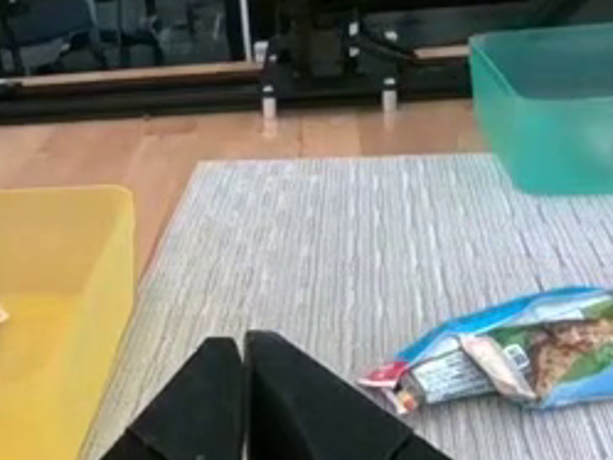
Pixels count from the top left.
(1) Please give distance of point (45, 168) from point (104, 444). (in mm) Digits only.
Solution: 364
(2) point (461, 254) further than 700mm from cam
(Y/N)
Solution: N
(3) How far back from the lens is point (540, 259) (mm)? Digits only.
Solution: 491
